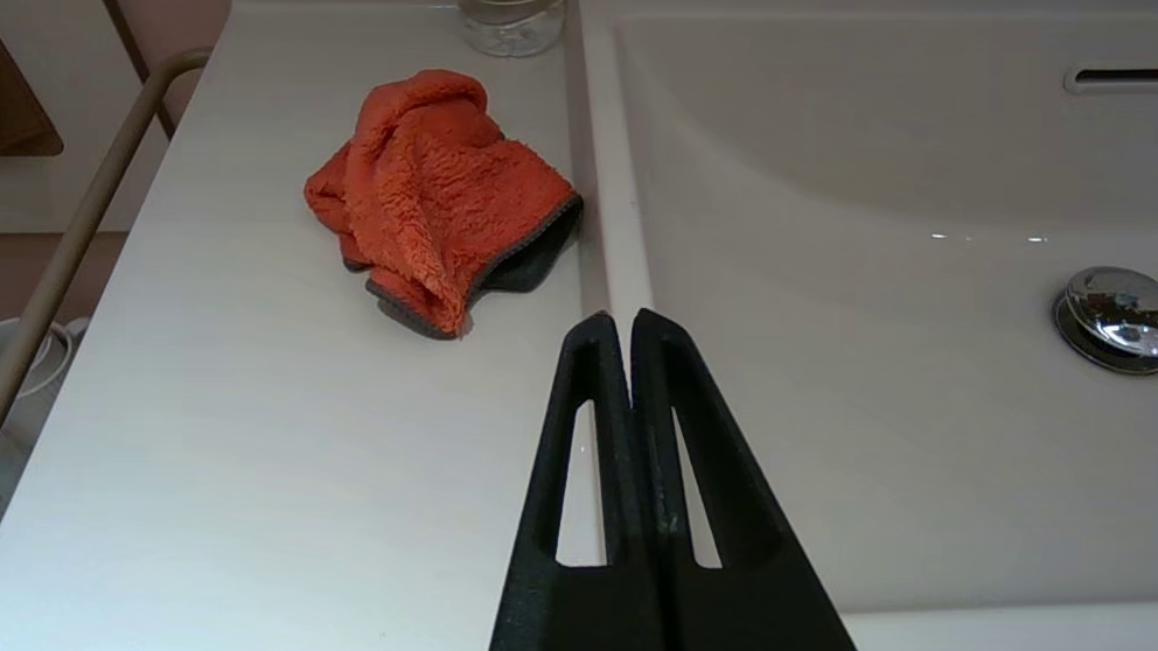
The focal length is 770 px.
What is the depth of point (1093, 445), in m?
0.373
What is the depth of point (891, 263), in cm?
44.6
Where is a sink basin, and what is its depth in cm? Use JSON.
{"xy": [918, 453], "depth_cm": 36.2}
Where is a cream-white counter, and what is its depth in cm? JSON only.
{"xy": [252, 441], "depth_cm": 30.1}
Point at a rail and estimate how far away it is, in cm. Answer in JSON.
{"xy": [7, 371], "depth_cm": 36.5}
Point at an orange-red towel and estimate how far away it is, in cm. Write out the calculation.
Position in the image: (440, 197)
Opposite edges: (357, 115), (517, 292)
Span in pixels = sqrt((517 - 357)**2 + (292 - 115)**2) = 239 px
Physical span ~ 10.2 cm
Distance from the camera = focal length * physical span / span in pixels = 770 * 10.2 / 239 = 32.9 cm
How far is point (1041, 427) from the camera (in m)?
0.379
